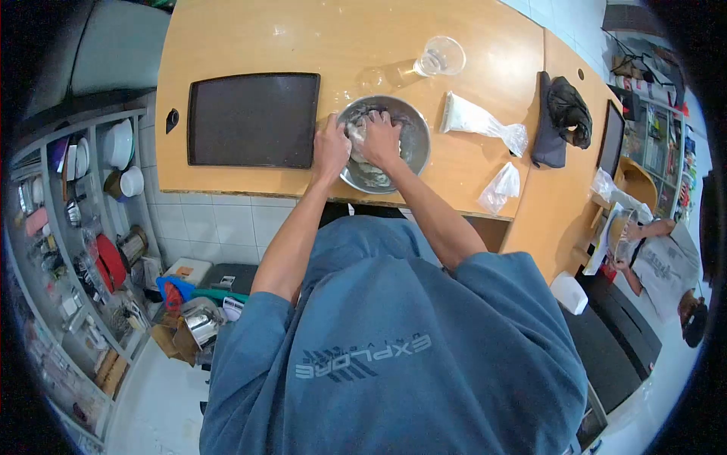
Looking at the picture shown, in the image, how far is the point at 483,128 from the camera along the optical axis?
1.635 ft

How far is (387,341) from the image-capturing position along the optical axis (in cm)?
23.2

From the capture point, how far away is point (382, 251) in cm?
46.4

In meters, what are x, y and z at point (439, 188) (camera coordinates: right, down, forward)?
(0.209, -0.112, 0.613)

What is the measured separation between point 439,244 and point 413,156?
24.6cm

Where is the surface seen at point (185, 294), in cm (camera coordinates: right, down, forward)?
(-109.7, 40.3, 108.2)

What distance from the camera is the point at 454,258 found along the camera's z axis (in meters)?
0.36

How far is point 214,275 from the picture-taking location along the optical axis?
129.8cm

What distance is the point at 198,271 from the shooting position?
50.85 inches

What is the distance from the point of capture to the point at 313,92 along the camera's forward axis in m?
0.48

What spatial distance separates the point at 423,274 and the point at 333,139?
1.003 feet

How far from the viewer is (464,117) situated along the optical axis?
494 mm

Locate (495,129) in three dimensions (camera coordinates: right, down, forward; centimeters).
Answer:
(34.1, -25.5, 49.1)

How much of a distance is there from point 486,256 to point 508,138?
395mm

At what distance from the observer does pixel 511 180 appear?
58.5 cm

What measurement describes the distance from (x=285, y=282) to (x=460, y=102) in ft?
1.82

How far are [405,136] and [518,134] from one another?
324 millimetres
